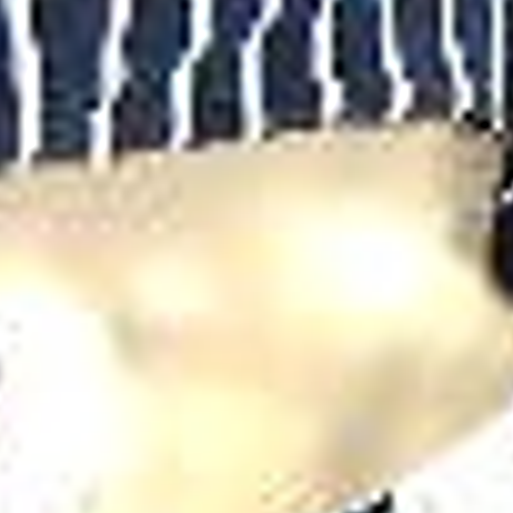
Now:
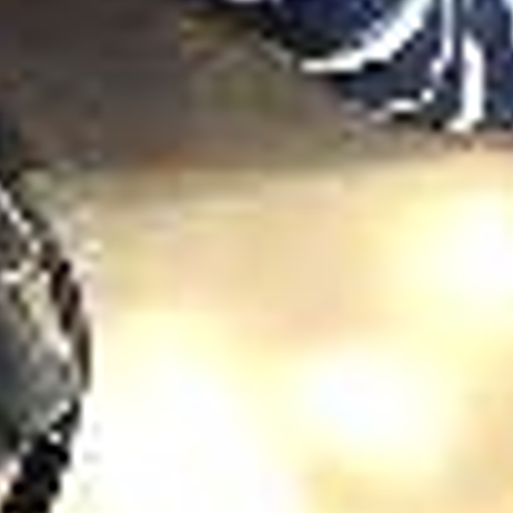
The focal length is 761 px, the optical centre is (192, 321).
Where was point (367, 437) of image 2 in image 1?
[111, 264]
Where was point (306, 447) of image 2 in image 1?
[62, 258]
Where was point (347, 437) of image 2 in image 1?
[95, 259]
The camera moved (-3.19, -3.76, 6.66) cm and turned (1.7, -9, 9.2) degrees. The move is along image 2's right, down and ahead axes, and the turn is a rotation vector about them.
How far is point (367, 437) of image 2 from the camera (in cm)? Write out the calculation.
In image 1: (111, 264)
Lens distortion: small
Corrected for the turn = (111, 264) rotated by (-1.7, 9, -9.2) degrees = (224, 291)
Shift in y = 291 - 437 = -146 px
Pixels from centre = 291 - 321 = -30 px
Depth = (focal length * move down - pixels from centre * move ahead) / shift = (761 * (-3.76) - (-30) * 6.66) / (-146) = (-2861.36 - (-199.8)) / (-146) = -2661.56 / (-146) = 18.2 cm
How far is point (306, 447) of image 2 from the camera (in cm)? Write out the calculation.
In image 1: (62, 258)
Lens distortion: small
Corrected for the turn = (62, 258) rotated by (-1.7, 9, -9.2) degrees = (176, 293)
Shift in y = 293 - 447 = -154 px
Pixels from centre = 293 - 321 = -28 px
Depth = (focal length * move down - pixels from centre * move ahead) / shift = (761 * (-3.76) - (-28) * 6.66) / (-154) = (-2861.36 - (-186.48)) / (-154) = -2674.88 / (-154) = 17.4 cm
